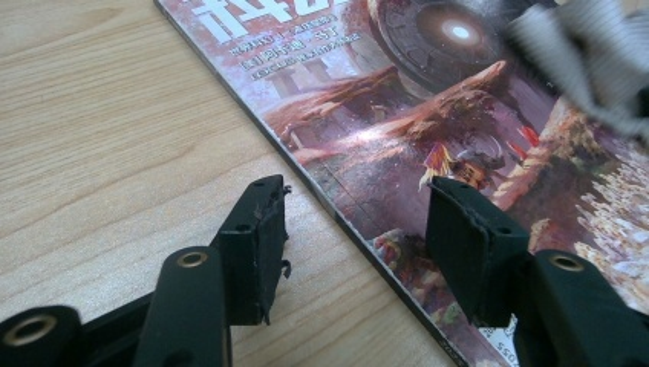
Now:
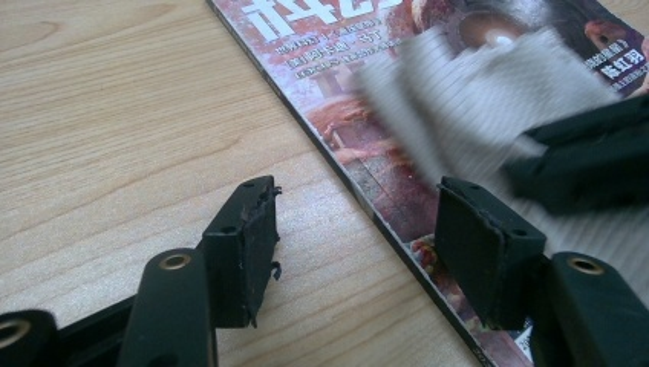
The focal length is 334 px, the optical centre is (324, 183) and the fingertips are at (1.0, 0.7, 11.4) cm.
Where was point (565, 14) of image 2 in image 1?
[516, 4]
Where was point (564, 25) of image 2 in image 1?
[516, 15]
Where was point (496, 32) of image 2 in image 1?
[452, 23]
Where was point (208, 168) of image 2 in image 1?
[162, 178]
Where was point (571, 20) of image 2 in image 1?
[522, 10]
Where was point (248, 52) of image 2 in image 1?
[201, 55]
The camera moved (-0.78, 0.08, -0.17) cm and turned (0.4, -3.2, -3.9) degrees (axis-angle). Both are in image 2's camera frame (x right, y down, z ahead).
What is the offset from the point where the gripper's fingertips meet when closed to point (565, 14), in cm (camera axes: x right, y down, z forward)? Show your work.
In image 1: (516, 4)
Lens distortion: small
Corrected for the turn = (516, 4) rotated by (-0.4, 3.2, 3.9) degrees = (553, 15)
Parallax in x = 553 - 565 = -12 px
Pixels from centre = 553 - 324 = 229 px
Depth = (focal length · move right - pixels from centre · move ahead) / parallax = (334 · (-0.78) - 229 · (-0.17)) / (-12) = (-260.52 - (-38.93)) / (-12) = -221.59 / (-12) = 18.5 cm
Right of the camera ≈ 13.5 cm
Down from the camera ≈ -9.5 cm
Offset = (right, down, depth) - fingertips = (13.5, -9.5, 18.5) - (1.0, 0.7, 11.4) = (12.5, -10.2, 7.1) cm
Between the fingers? no
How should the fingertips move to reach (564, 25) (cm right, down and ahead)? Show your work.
In image 1: (516, 15)
Lens distortion: small
Corrected for the turn = (516, 15) rotated by (-0.4, 3.2, 3.9) degrees = (552, 26)
Parallax in x = 552 - 564 = -12 px
Pixels from centre = 552 - 324 = 228 px
Depth = (focal length · move right - pixels from centre · move ahead) / parallax = (334 · (-0.78) - 228 · (-0.17)) / (-12) = (-260.52 - (-38.76)) / (-12) = -221.76 / (-12) = 18.5 cm
Right of the camera ≈ 13.4 cm
Down from the camera ≈ -8.9 cm
Offset = (right, down, depth) - fingertips = (13.4, -8.9, 18.5) - (1.0, 0.7, 11.4) = (12.4, -9.6, 7.1) cm
Between the fingers? no
